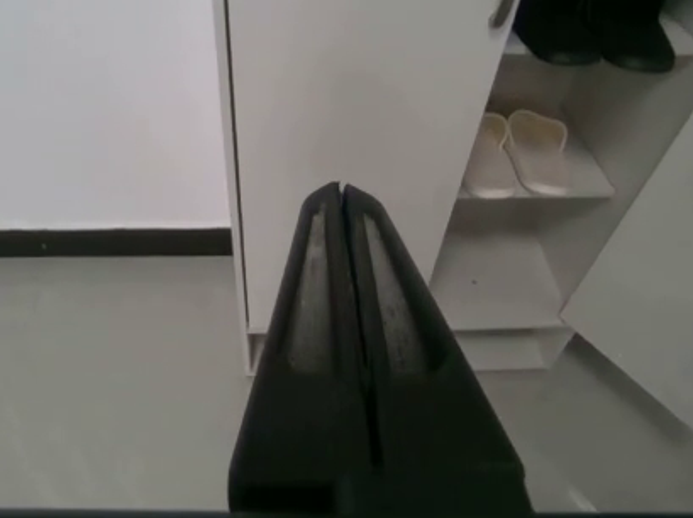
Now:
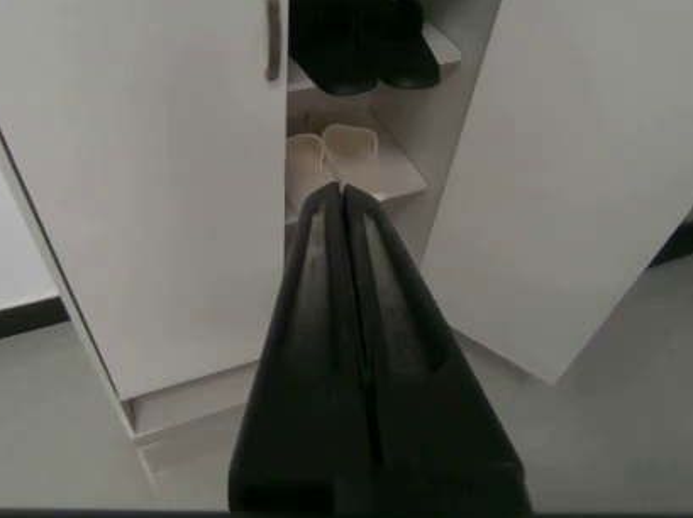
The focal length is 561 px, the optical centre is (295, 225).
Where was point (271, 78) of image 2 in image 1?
[496, 25]
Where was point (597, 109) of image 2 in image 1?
out of view
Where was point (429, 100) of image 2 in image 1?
[646, 97]
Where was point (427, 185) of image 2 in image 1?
[614, 192]
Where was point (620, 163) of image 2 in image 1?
out of view
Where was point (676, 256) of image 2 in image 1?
out of view
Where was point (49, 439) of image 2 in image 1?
[176, 355]
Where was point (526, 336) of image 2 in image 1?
out of view
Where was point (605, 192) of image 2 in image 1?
out of view
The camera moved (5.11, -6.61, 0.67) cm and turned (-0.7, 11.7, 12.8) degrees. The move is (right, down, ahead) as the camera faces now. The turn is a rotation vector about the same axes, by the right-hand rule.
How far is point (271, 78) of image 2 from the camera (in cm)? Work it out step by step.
In image 1: (496, 25)
Lens distortion: small
With the camera's turn undone = (496, 25) rotated by (0.7, -11.7, -12.8) degrees = (328, 0)
Shift in y = 0 - 78 = -78 px
Pixels from centre = 0 - 225 = -225 px
Depth = (focal length * move down - pixels from centre * move ahead) / shift = (561 * (-6.61) - (-225) * 0.67) / (-78) = (-3708.21 - (-150.75)) / (-78) = -3557.46 / (-78) = 45.6 cm
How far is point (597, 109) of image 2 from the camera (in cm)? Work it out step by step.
In image 1: out of view, so can't triangulate
Depth ~ 50.4 cm
